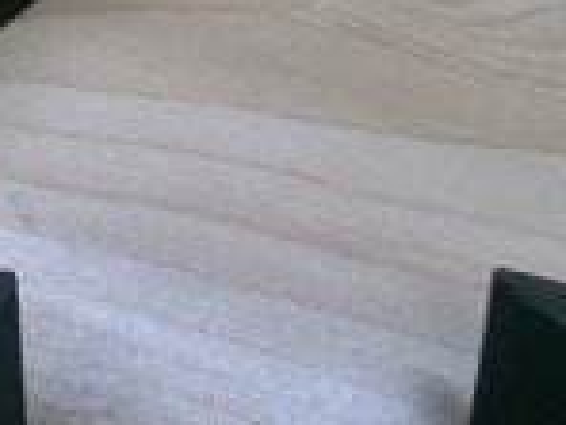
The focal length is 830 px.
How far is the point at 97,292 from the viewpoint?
11.3 centimetres

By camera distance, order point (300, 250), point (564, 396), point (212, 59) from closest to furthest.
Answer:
point (564, 396) < point (300, 250) < point (212, 59)

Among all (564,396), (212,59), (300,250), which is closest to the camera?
(564,396)

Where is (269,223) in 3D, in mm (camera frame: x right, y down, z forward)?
(-2, 2, 123)

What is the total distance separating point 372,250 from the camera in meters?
0.12

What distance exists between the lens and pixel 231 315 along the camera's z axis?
113 mm

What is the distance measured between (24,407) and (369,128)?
0.07 m

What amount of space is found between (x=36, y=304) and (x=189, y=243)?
2.3cm

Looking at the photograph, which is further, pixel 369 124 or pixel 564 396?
pixel 369 124

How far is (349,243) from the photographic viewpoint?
4.80 inches

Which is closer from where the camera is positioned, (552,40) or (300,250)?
(300,250)

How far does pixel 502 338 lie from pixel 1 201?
0.240 ft

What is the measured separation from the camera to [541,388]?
82 mm

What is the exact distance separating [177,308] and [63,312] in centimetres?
1.6

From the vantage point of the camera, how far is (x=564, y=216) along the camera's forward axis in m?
0.13

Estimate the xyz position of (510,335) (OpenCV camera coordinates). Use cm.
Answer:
(2.3, 1.3, 8.8)

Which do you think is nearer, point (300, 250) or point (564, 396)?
point (564, 396)

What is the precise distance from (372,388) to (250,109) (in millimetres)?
50

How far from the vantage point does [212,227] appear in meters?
0.12

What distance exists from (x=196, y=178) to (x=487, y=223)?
0.141 ft

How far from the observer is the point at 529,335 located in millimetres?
84

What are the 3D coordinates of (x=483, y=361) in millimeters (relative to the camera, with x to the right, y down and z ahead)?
(22, 17, 95)

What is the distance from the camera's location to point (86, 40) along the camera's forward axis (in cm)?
14.0
